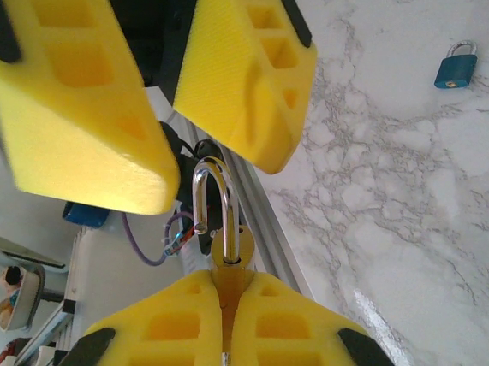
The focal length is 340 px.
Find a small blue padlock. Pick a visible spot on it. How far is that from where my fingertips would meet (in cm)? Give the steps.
Where the fingertips would meet: at (228, 293), depth: about 9.3 cm
Small blue padlock: at (455, 73), depth: about 26.9 cm
Forward = object depth - fingertip depth = 26.9 - 9.3 = 17.6 cm
Right of the fingertips: about 18.4 cm
Down from the fingertips: about -10.9 cm
Total distance = sqrt(forward^2 + right^2 + down^2) = sqrt(17.6^2 + 18.4^2 + (-10.9)^2) = 27.7 cm
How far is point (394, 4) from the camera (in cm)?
36.8
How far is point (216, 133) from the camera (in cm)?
11.1
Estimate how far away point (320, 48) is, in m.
0.439
